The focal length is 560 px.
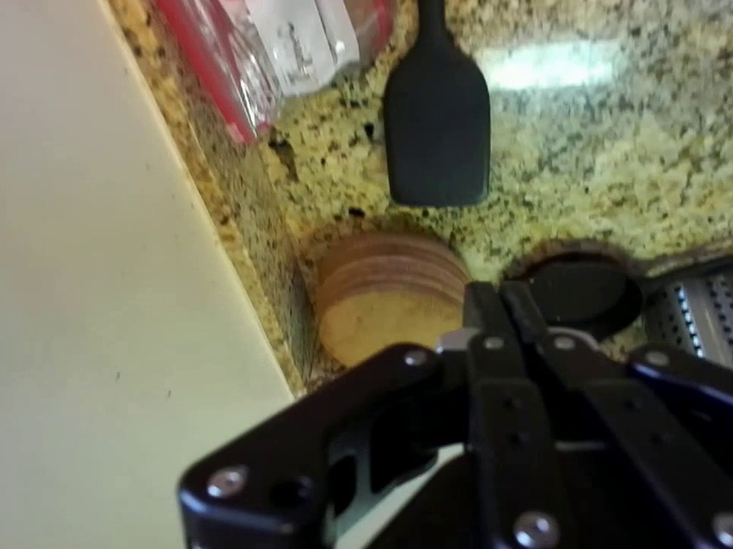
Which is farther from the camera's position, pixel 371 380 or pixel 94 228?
pixel 94 228

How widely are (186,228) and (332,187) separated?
171 mm

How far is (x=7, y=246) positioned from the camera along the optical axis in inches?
11.02

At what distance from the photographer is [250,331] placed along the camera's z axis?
0.592m

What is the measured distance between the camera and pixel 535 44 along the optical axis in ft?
1.461

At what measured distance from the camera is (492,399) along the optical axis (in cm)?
9.8

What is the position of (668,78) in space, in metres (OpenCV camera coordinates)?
(0.252, -0.164, 0.454)

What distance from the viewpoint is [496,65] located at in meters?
0.464

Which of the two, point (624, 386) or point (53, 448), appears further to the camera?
point (53, 448)

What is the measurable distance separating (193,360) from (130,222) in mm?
135

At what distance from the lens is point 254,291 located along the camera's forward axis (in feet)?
1.847

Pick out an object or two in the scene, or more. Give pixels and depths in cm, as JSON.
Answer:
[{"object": "counter", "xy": [672, 152], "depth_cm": 50.6}, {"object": "label", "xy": [301, 42], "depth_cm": 38.9}, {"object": "packet", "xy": [259, 77], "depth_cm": 40.1}]

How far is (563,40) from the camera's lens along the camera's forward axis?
0.440 metres

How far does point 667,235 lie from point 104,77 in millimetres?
540

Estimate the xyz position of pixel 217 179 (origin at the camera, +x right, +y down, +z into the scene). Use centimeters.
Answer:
(-11.9, -7.7, 46.1)

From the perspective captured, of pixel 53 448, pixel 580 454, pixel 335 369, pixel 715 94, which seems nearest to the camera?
pixel 580 454

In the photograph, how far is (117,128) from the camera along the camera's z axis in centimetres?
37.1

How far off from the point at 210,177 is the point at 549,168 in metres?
0.313
